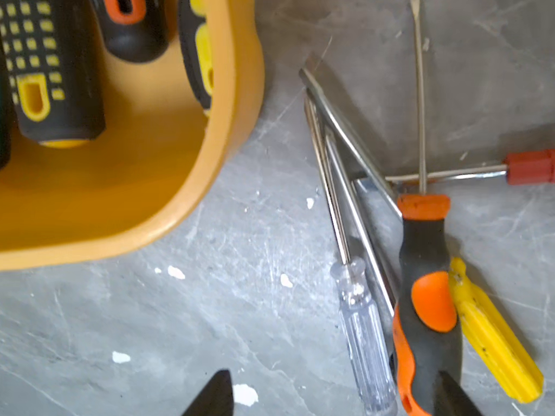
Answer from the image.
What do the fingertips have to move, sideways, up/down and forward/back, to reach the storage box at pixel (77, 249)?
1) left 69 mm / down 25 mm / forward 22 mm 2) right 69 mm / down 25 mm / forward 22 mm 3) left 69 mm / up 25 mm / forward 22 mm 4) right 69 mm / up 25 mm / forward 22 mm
3) left 69 mm / up 25 mm / forward 22 mm
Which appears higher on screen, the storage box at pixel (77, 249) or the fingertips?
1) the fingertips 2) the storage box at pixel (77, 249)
2) the storage box at pixel (77, 249)
